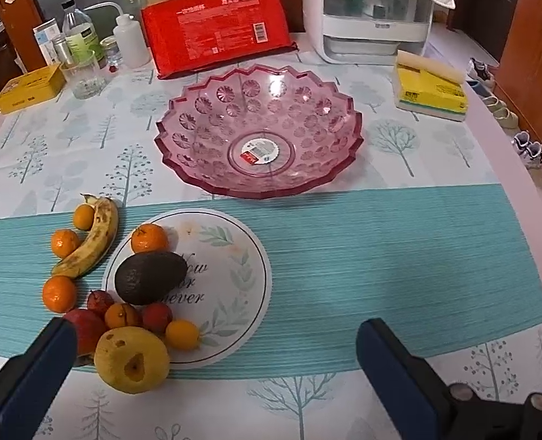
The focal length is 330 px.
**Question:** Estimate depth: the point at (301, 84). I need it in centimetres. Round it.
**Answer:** 49 cm

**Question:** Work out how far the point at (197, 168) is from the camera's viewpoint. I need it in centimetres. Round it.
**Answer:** 42 cm

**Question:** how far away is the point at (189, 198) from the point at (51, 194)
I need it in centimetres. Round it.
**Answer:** 24 cm

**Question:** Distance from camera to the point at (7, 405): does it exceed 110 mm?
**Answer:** No

